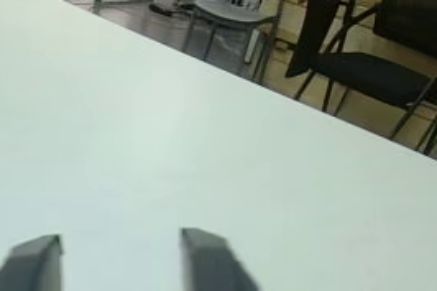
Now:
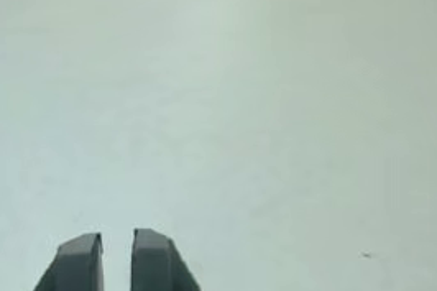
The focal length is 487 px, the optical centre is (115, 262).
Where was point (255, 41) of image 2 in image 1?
[202, 188]
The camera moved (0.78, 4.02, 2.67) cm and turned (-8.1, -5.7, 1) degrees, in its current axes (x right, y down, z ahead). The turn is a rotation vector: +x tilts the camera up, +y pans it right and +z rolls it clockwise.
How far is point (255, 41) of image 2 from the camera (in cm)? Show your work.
Match in image 1: (202, 188)
Lens distortion: small
With the camera's turn undone = (202, 188) rotated by (8.1, 5.7, -1) degrees = (255, 111)
Disparity in y = 111 - 41 = 70 px
Pixels from centre = 111 - 262 = -151 px
Depth = (focal length * move down - pixels from centre * move ahead) / disparity = (487 * 4.02 - (-151) * 2.67) / 70 = (1957.74 - (-403.17)) / 70 = 2360.91 / 70 = 33.7 cm
